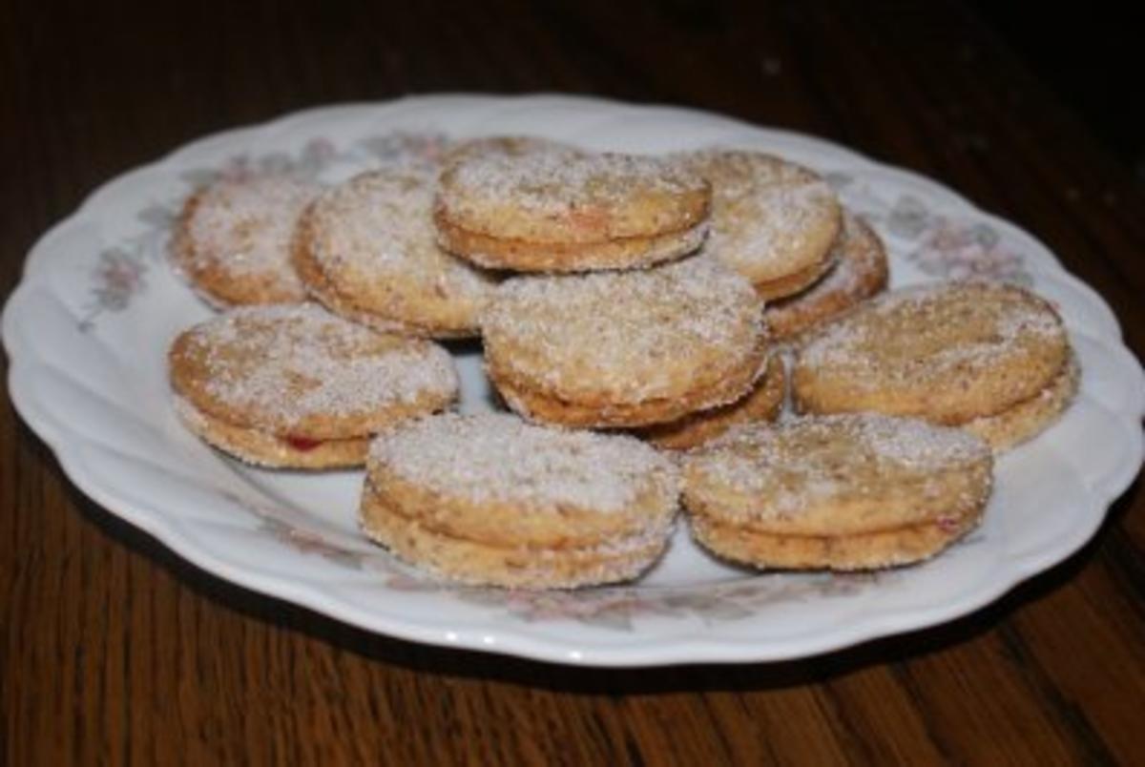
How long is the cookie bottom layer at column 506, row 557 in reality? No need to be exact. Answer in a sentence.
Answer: At its longest, the cookie bottom layer at column 506, row 557 measures roughly 2 inches.
